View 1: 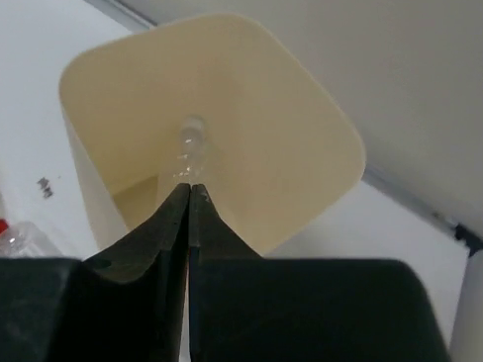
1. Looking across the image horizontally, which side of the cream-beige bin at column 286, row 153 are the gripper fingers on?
left
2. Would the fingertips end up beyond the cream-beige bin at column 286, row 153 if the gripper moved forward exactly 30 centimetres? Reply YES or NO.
YES
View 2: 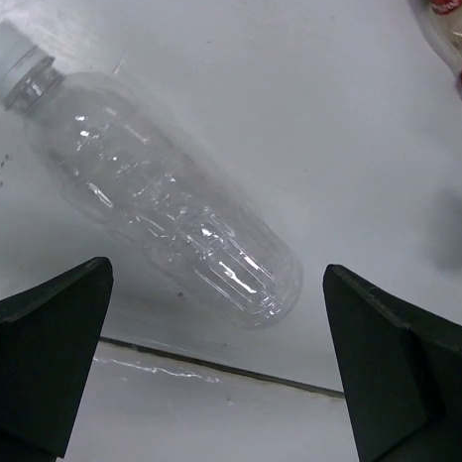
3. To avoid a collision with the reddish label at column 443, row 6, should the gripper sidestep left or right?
left
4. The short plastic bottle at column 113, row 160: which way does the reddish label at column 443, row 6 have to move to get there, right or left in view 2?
left
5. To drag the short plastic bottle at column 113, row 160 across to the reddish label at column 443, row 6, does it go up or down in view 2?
up
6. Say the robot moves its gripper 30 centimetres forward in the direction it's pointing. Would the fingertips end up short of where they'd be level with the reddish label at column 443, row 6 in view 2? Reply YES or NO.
NO
